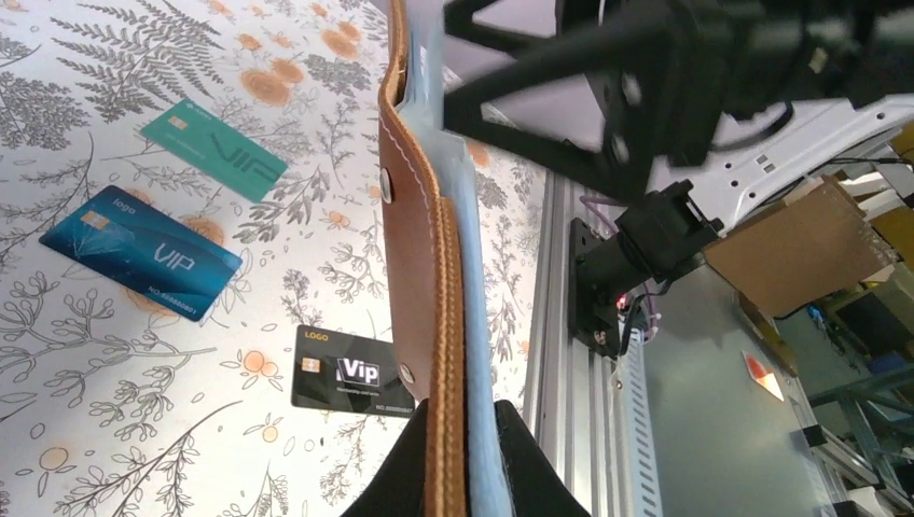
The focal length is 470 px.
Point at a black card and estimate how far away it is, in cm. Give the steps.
Location: (344, 376)
Edges: (351, 412), (359, 337)
Span in pixels = sqrt((359 - 351)^2 + (412 - 337)^2) = 75 px
Real span ≈ 5.1 cm
Distance from the camera = focal length * real span / span in pixels = 470 * 5.1 / 75 = 32.0 cm
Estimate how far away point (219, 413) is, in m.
0.242
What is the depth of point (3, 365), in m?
0.201
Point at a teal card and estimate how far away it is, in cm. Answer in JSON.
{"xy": [189, 131], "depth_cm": 32.7}
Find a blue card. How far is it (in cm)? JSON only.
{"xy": [115, 236], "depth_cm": 25.8}
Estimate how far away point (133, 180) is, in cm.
28.2
